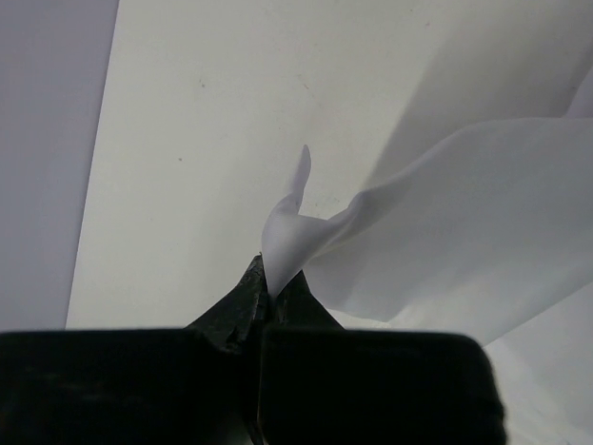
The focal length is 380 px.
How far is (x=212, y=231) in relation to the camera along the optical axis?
1.278 ft

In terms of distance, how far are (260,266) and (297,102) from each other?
0.690 ft

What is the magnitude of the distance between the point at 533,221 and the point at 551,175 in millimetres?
25

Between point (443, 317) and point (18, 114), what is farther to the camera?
point (18, 114)

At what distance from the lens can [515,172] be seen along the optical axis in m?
0.20

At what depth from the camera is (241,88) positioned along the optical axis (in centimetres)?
33.4

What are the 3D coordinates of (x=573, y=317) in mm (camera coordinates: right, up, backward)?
(164, -56, -220)

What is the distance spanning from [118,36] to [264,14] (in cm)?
19.9

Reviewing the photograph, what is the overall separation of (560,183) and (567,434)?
0.17m

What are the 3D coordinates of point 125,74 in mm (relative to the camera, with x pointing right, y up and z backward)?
(-191, 165, -413)

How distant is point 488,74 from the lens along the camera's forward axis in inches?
9.11

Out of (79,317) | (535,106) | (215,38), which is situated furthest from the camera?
(79,317)

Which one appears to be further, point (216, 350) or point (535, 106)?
point (535, 106)

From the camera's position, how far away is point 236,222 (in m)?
0.37

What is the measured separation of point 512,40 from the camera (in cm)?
22.1

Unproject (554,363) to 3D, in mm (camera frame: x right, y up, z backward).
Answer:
(160, -88, -230)

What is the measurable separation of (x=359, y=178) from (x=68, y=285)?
20.81 inches

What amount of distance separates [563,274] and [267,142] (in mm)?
235

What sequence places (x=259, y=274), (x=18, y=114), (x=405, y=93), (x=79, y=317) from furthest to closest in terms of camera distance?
(x=79, y=317) > (x=18, y=114) > (x=405, y=93) > (x=259, y=274)

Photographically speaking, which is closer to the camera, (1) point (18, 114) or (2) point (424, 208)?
(2) point (424, 208)

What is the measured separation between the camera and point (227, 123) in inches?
13.80

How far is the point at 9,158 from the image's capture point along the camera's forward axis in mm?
407

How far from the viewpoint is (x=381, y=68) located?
0.27 m
